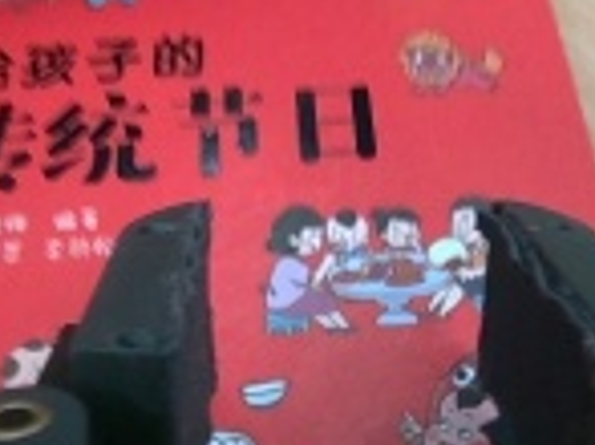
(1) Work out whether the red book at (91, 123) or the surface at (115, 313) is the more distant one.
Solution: the red book at (91, 123)
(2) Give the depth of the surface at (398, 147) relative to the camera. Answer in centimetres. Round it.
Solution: approx. 14 cm
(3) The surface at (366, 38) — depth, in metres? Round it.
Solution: approx. 0.15 m
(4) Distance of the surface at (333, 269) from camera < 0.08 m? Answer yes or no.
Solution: no
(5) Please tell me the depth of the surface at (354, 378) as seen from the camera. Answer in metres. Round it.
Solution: approx. 0.12 m
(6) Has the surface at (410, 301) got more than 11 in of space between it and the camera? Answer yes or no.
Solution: no
